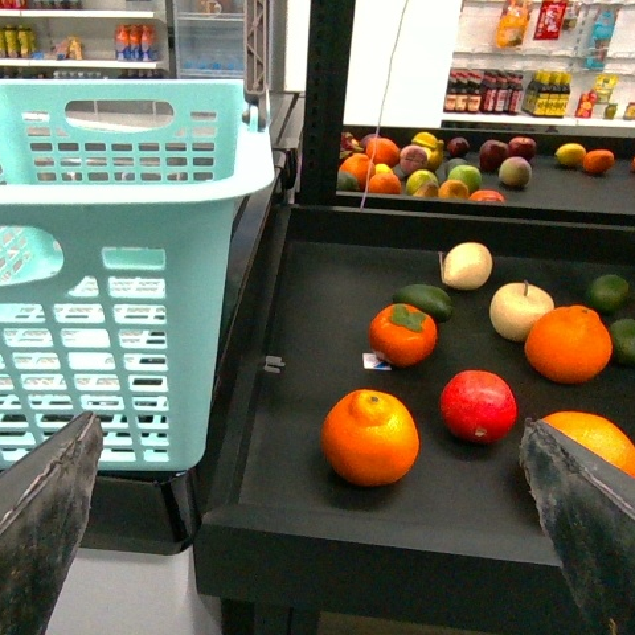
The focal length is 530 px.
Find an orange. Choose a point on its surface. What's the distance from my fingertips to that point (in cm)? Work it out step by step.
Where the fingertips would meet: at (310, 434), depth ~ 10.2 cm
Orange: at (368, 435), depth ~ 49.5 cm
Ahead = object depth - fingertip depth = 49.5 - 10.2 = 39.3 cm
Right of the fingertips ~ 8.9 cm
Down from the fingertips ~ 8.4 cm
Straight-line distance = sqrt(ahead**2 + right**2 + down**2) = sqrt(39.3**2 + 8.9**2 + 8.4**2) = 41.2 cm
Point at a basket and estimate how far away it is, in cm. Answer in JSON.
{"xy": [9, 310], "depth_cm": 24.7}
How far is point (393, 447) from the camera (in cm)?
49.4
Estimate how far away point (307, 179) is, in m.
1.213
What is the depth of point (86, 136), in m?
0.514
